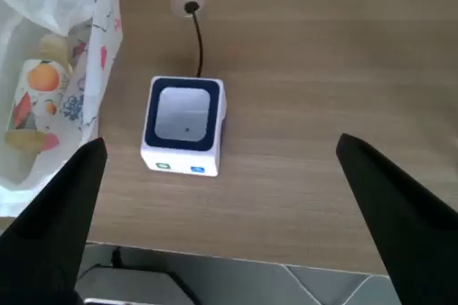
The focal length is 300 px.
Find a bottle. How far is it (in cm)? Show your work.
Location: (46, 70)
Edges: (16, 87), (62, 98)
Size in pixels = sqrt((62 - 16)**2 + (98 - 87)**2) = 47 px
Real size ~ 6.1 cm
Distance from the camera = focal length * real size / size in pixels = 300 * 6.1 / 47 = 38.9 cm
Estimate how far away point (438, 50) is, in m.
0.412
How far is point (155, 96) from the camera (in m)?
0.368
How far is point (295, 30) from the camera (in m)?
0.452
